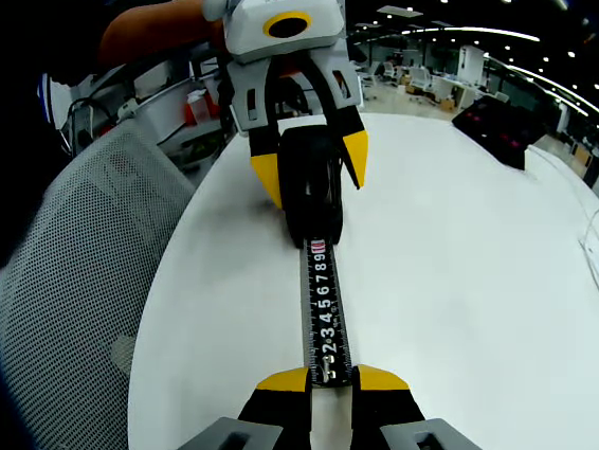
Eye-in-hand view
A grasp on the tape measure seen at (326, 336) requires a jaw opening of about 2.2 centimetres.
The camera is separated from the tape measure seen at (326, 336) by 12.8 centimetres.
